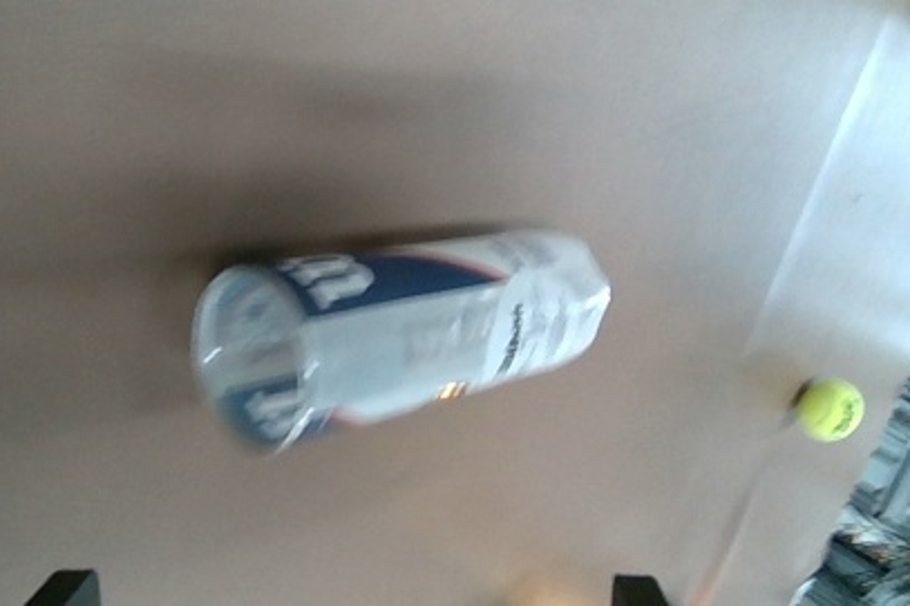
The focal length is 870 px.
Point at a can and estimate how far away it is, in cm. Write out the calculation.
Location: (403, 338)
Edge pixels: (380, 251), (424, 406)
Span in the image = √((424 − 380)² + (406 − 251)²) = 161 px
Physical span ≈ 6.9 cm
Depth = focal length × physical span / span in the image = 870 × 6.9 / 161 = 37.3 cm
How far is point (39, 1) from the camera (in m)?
0.266
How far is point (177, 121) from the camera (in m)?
0.317
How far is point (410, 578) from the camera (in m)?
0.580
